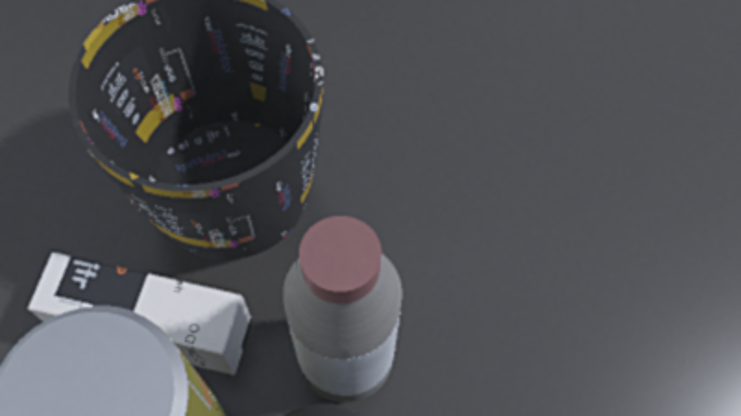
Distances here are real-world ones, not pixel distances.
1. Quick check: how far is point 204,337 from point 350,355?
roughly 86 millimetres
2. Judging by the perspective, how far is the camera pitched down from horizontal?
roughly 62 degrees
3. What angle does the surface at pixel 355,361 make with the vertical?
roughly 0 degrees
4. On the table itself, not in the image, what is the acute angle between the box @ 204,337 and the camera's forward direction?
roughly 78 degrees
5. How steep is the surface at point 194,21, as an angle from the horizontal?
roughly 85 degrees
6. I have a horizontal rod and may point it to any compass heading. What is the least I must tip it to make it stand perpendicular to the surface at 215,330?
roughly 90 degrees
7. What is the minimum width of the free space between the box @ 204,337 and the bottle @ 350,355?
roughly 29 millimetres
